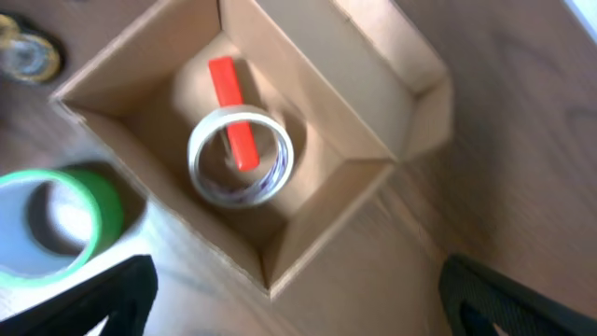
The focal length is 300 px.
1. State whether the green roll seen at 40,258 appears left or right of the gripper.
Left.
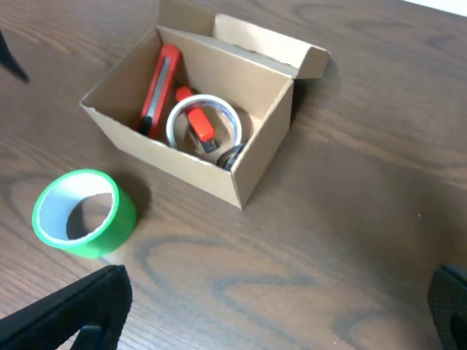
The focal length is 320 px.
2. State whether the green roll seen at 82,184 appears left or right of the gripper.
Left.
